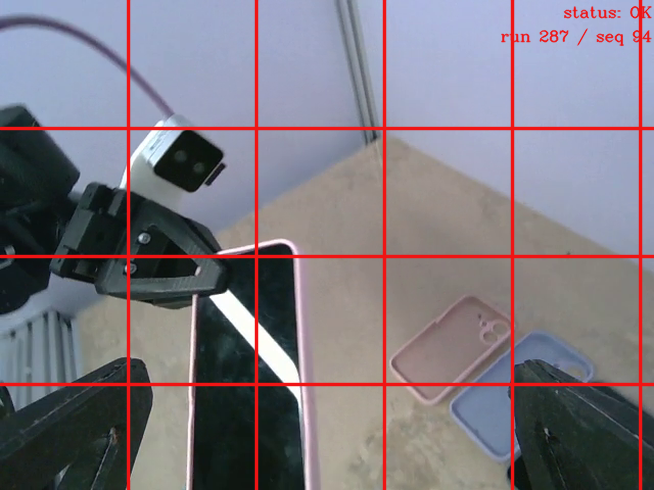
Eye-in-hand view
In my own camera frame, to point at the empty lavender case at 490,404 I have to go down.
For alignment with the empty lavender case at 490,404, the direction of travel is right.
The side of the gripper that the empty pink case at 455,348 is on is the right.
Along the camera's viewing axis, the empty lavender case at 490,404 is 0.431 m out.
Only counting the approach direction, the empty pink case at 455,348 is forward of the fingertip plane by 0.313 m.
